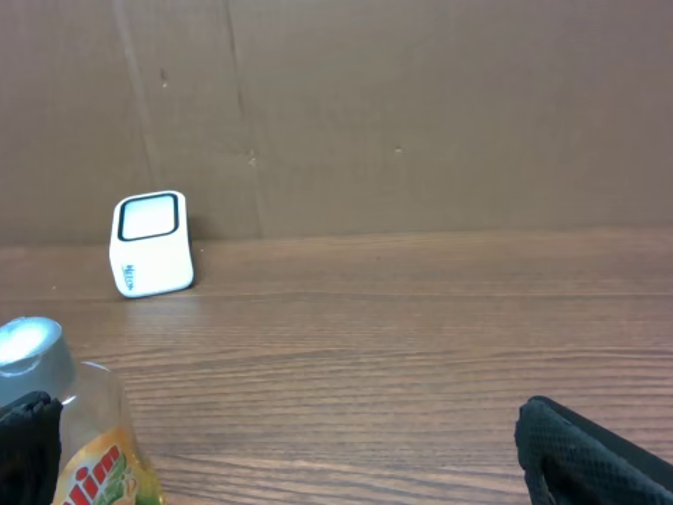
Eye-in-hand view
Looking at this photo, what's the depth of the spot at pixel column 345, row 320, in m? Around 0.452 meters.
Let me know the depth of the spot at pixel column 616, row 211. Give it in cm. Close to 58.7 centimeters.
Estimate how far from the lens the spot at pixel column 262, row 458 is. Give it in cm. It's 30.8 centimeters away.
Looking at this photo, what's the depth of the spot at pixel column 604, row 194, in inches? It's roughly 22.8 inches from the lens.
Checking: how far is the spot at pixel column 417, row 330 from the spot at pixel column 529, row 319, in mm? Looks like 104 millimeters.
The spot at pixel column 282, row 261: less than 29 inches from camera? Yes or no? yes
